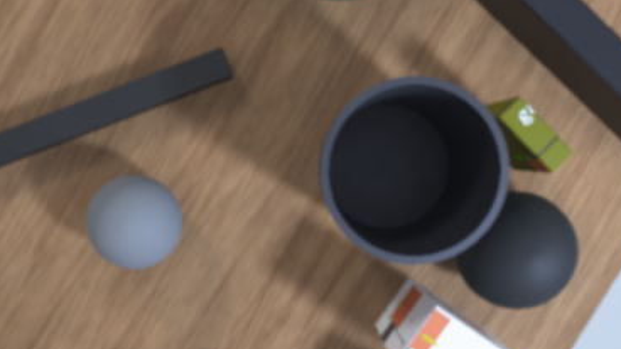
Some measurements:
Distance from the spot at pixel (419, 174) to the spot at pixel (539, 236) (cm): 8
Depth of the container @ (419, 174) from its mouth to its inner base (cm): 10
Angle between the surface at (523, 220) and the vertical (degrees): 52
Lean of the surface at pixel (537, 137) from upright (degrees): 90
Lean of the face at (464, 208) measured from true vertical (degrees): 2
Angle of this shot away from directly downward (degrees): 2
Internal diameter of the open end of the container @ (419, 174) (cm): 8
